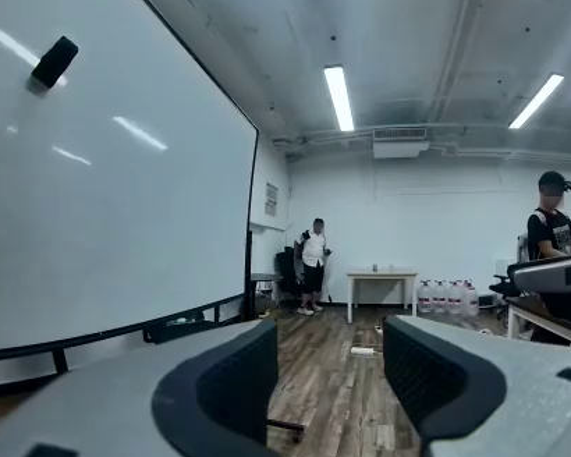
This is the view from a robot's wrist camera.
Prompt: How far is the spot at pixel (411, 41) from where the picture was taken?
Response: 5.6 feet.

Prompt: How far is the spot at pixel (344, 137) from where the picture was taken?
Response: 11.8 feet.

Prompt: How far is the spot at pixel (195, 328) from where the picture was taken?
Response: 5.2 feet.

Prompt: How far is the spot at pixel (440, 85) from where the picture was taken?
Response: 7.2 feet.

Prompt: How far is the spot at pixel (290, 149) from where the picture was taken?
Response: 14.1 feet.

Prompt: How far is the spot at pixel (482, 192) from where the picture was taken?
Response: 9.9 feet.

